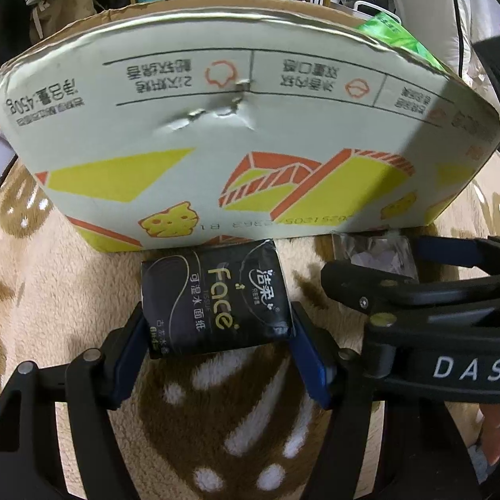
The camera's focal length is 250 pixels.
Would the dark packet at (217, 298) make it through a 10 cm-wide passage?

yep

